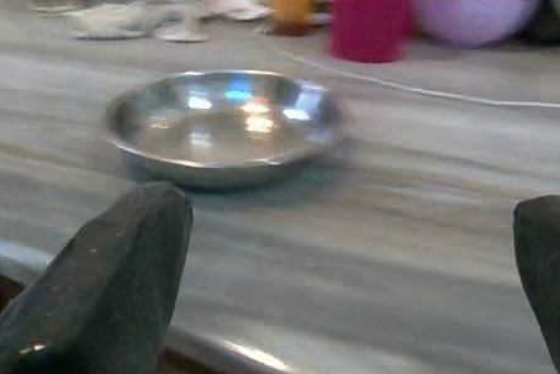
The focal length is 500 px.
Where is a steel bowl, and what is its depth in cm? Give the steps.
Location: (222, 128)
Opposite edges: (107, 129), (341, 129)
Apparent span = 341 - 107 = 234 px
Physical span ≈ 14.8 cm
Depth = focal length * physical span / apparent span = 500 * 14.8 / 234 = 31.6 cm
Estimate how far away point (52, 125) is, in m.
0.379
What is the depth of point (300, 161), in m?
0.296
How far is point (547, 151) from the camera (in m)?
0.354
